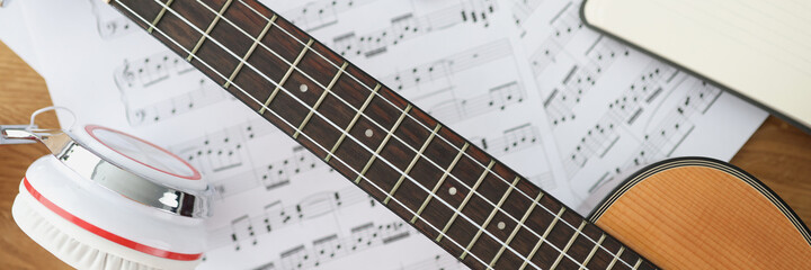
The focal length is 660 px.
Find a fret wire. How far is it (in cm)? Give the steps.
Location: (490, 217)
Endpoints: (461, 258), (518, 177)
Size in the image = √((518 − 461)² + (258 − 177)²) = 99 px
Physical size ≈ 4.3 cm
Depth = focal length × physical size ÷ size in the image = 660 × 4.3 ÷ 99 = 28.7 cm
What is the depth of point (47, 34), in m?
0.35
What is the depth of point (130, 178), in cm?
28.9
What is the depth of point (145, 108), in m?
0.36
